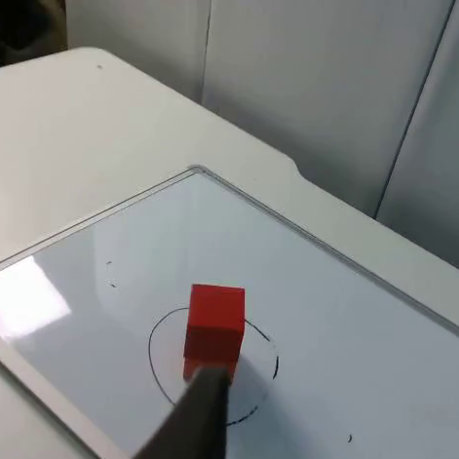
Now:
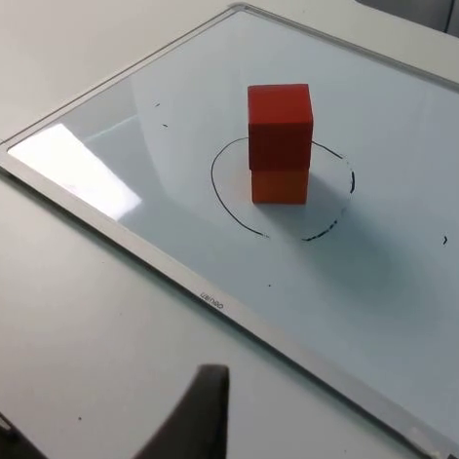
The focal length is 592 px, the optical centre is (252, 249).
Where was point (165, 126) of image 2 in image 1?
[114, 286]
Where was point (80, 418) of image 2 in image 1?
out of view
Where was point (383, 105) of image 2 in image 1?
[313, 290]
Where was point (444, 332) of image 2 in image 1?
out of view
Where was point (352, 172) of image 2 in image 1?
[277, 357]
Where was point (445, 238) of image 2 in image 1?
[350, 436]
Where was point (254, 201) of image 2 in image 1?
[185, 379]
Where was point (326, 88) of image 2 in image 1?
[266, 265]
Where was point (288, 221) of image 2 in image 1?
hidden
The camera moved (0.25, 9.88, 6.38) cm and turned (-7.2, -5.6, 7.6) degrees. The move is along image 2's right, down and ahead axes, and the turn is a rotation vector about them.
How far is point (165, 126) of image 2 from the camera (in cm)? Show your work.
Match in image 1: (114, 286)
Lens distortion: small
Corrected for the turn = (114, 286) rotated by (7.2, 5.6, -7.6) degrees = (175, 225)
Parallax in y = 225 - 126 = 99 px
Pixels from centre = 225 - 249 = -24 px
Depth = (focal length · move down - pixels from centre · move ahead) / parallax = (592 · 9.88 - (-24) · 6.38) / 99 = (5848.96 - (-153.12)) / 99 = 6002.08 / 99 = 60.6 cm
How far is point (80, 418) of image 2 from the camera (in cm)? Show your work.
Match in image 1: out of view, so can't triangulate
Depth ≈ 40.6 cm
